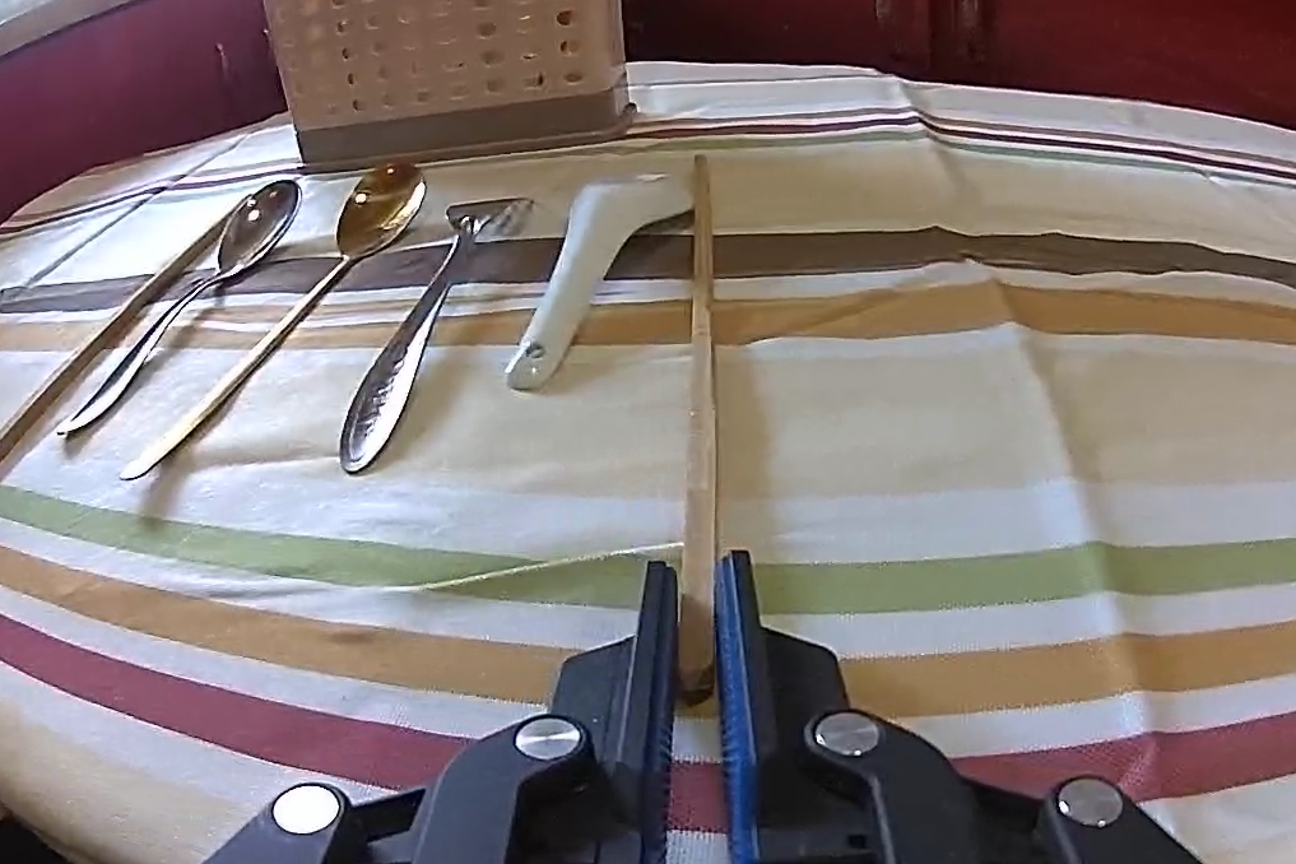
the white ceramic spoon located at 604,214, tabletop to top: 1.6 centimetres
